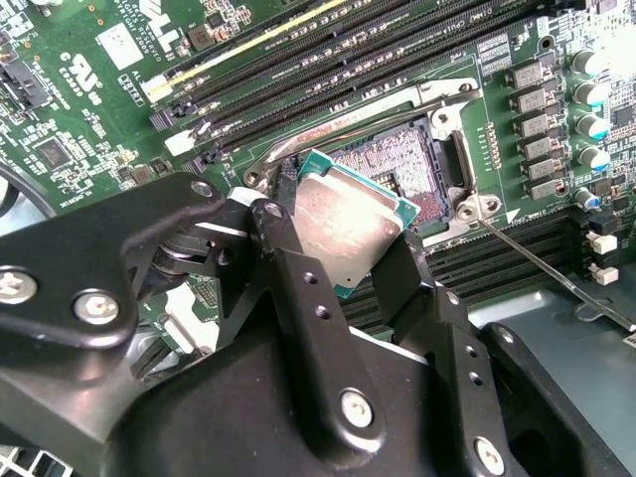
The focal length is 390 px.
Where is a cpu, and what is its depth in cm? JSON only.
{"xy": [348, 222], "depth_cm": 13.9}
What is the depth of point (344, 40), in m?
0.143
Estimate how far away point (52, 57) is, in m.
0.147
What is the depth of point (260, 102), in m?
0.154
